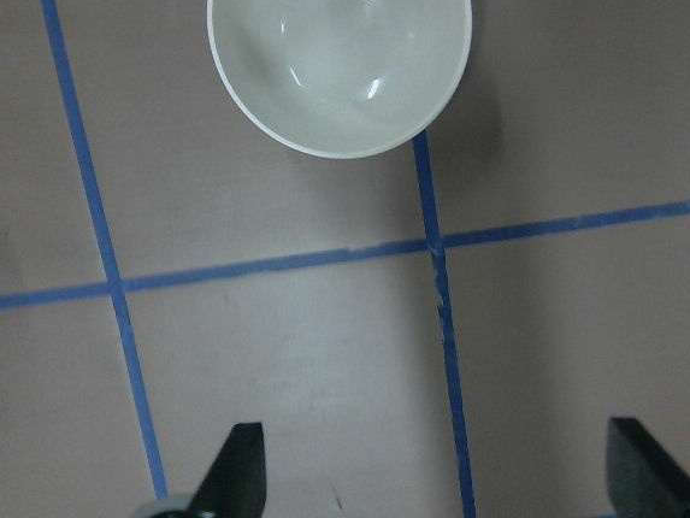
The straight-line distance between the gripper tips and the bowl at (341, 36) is 29.9 centimeters.
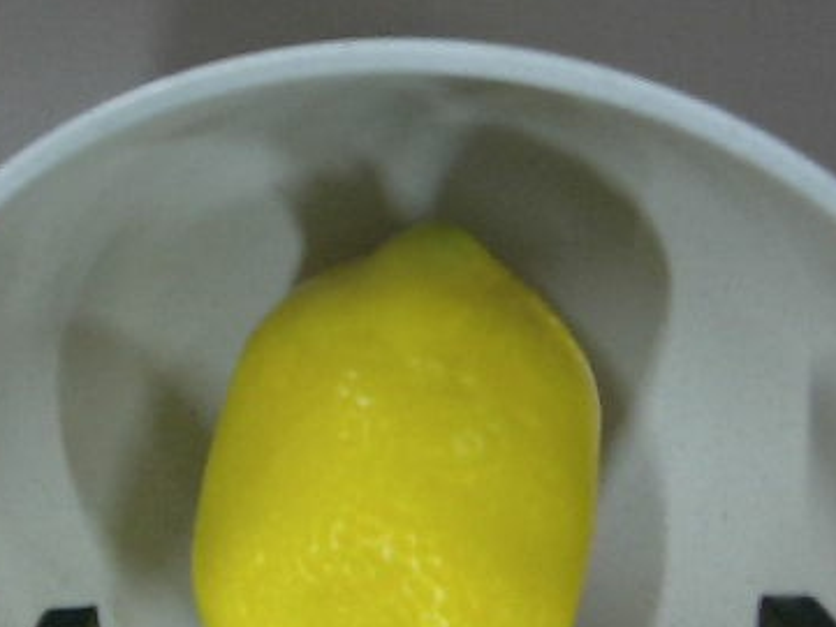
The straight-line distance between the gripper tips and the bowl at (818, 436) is 6.7 centimeters.
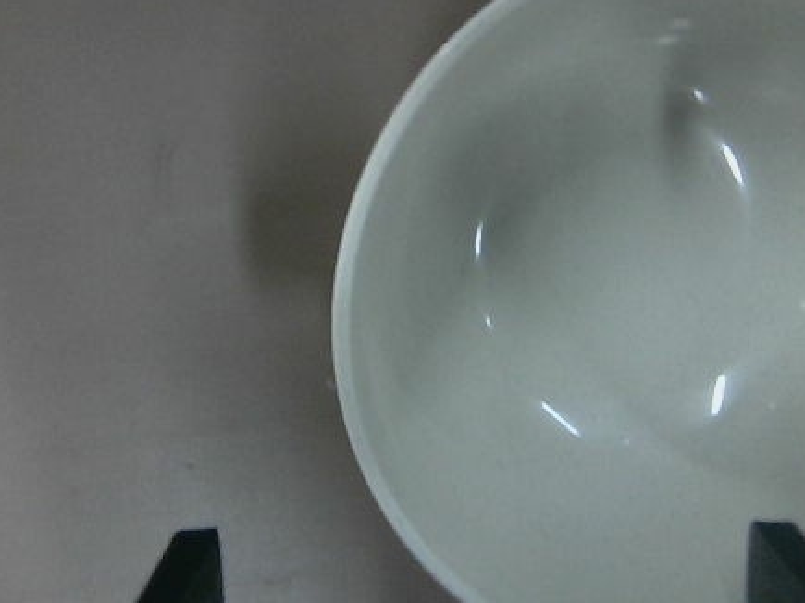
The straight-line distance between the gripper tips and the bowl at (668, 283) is 8.4 centimeters.
